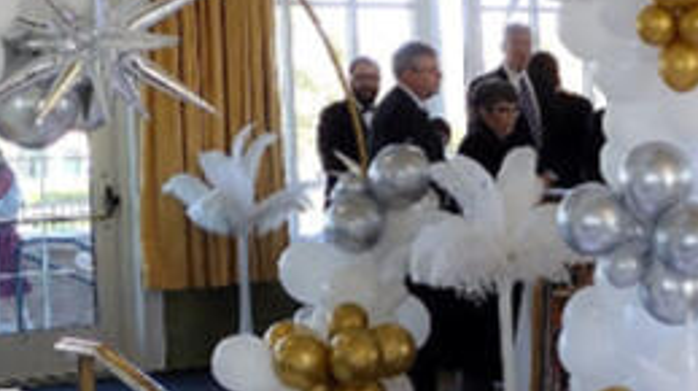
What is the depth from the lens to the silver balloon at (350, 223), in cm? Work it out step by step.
Edges: (354, 190), (354, 252)
Real size across the view: about 22.7 cm
Size in the image = 252 - 190 = 62 px
Focal length: about 1900 px
Depth = focal length * real size / size in the image = 1900 * 22.7 / 62 = 695.6 cm
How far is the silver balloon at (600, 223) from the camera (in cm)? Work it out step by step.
Edges: (576, 187), (611, 252)
Real size across the view: about 20.7 cm
Size in the image = sqrt((611 - 576)^2 + (252 - 187)^2) = 74 px
Depth = focal length * real size / size in the image = 1900 * 20.7 / 74 = 531.5 cm
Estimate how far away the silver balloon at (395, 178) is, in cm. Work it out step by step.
Edges: (399, 143), (399, 211)
Real size across the view: about 24.9 cm
Size in the image = 211 - 143 = 68 px
Depth = focal length * real size / size in the image = 1900 * 24.9 / 68 = 695.7 cm
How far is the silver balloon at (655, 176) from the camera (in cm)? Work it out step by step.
Edges: (623, 200), (682, 154)
Real size across the view: about 20.7 cm
Size in the image = sqrt((682 - 623)^2 + (200 - 154)^2) = 75 px
Depth = focal length * real size / size in the image = 1900 * 20.7 / 75 = 524.4 cm
